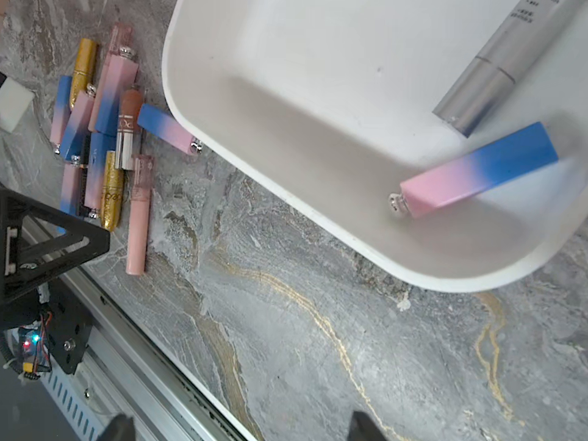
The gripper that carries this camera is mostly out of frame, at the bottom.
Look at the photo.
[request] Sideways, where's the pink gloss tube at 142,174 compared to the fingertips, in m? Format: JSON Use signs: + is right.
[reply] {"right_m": -0.097}
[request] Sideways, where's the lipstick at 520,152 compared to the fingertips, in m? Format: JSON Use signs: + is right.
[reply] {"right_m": 0.133}
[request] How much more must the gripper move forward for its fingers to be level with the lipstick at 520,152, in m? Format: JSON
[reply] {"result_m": 0.128}
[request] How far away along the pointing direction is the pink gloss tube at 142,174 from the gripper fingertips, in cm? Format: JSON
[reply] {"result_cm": 28.3}
